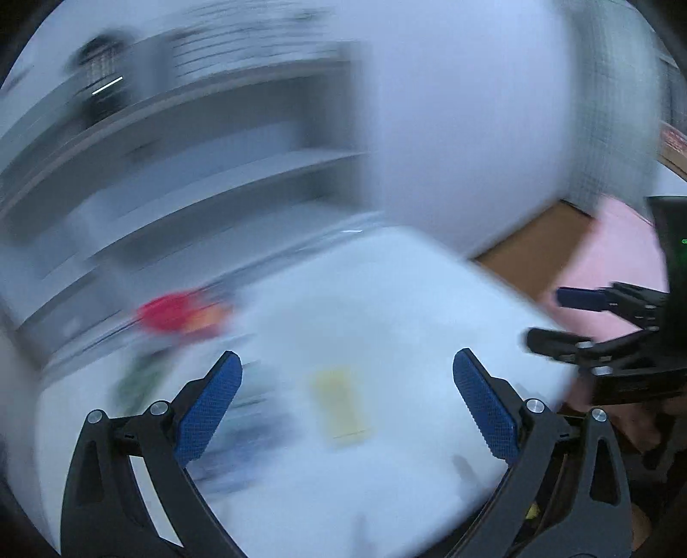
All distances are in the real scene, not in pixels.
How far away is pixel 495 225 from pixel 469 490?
56.66 inches

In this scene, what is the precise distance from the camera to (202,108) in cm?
33.8

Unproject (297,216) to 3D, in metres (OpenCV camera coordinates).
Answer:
(-0.091, -0.122, 0.500)

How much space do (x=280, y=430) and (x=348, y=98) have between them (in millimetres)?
466

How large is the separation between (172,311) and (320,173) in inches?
16.36

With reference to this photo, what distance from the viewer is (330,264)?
376mm

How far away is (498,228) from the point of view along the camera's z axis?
132.0cm

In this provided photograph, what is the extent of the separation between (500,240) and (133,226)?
1725mm

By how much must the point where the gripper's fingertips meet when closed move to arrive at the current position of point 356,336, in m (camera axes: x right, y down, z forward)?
(0.013, 0.026, 0.146)

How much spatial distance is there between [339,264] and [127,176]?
1.330 ft

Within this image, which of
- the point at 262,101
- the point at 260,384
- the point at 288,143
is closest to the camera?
the point at 260,384

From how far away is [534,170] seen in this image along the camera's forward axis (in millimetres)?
1281

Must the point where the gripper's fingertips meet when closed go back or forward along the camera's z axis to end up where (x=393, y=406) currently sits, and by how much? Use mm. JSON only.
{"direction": "forward", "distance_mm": 82}

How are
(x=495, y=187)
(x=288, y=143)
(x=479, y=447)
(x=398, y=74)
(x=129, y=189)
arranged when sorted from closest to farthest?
(x=479, y=447) → (x=129, y=189) → (x=288, y=143) → (x=398, y=74) → (x=495, y=187)

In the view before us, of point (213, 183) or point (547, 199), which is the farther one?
point (547, 199)

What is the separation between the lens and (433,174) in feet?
2.674

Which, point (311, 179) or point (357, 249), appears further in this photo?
point (311, 179)

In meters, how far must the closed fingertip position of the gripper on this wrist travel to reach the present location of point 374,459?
0.122

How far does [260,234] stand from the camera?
461mm

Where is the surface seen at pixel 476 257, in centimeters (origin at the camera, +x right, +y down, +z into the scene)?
(75.1, -12.3, 136.3)

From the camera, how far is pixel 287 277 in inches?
14.23

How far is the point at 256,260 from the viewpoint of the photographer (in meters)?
0.397

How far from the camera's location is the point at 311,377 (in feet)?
0.792

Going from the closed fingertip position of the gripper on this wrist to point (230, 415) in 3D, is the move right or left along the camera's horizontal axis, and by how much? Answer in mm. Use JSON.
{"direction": "left", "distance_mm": 106}

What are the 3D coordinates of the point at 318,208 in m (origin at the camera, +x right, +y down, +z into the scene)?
(-0.052, -0.143, 0.520)

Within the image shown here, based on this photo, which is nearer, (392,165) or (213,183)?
(213,183)

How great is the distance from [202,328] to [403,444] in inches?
9.59
